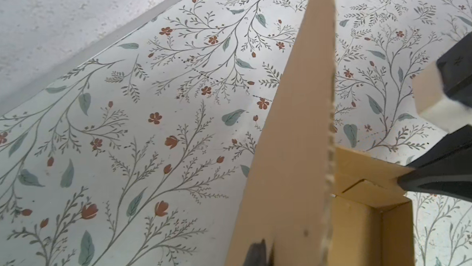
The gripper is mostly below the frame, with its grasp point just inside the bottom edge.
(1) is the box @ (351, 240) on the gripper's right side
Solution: yes
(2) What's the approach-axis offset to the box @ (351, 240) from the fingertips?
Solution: 13.4 cm
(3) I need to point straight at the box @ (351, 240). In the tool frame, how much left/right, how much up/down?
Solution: right: 8.2 cm / down: 16.7 cm
